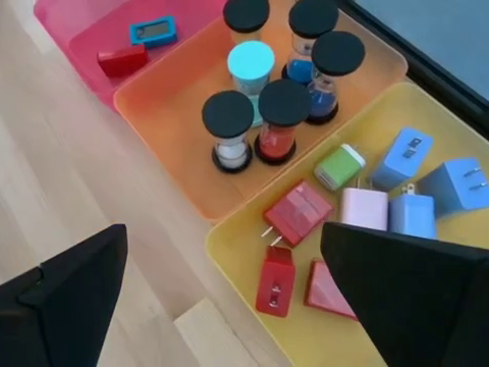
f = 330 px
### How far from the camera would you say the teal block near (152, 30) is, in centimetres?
Roughly 44.8 centimetres from the viewpoint.

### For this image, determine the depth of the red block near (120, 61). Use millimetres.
I'd estimate 421 millimetres.

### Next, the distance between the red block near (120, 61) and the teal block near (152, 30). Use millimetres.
Looks like 70 millimetres.

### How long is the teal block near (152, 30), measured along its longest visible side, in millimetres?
Estimated 63 millimetres.

